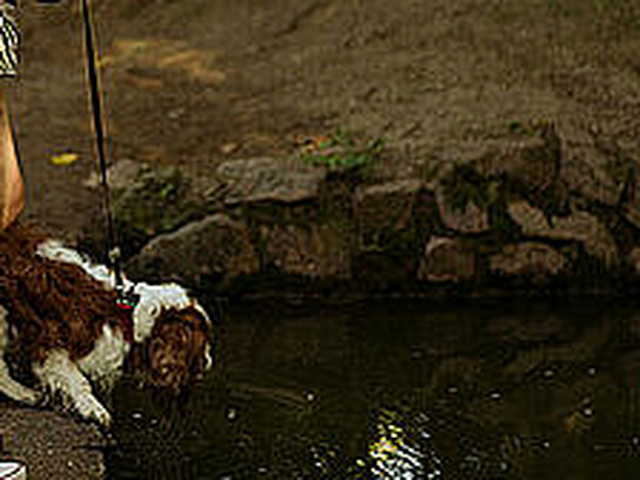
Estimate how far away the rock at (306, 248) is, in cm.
821.9
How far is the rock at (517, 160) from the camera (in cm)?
834.4
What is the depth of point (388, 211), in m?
8.258
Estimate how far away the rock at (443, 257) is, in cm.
825.8
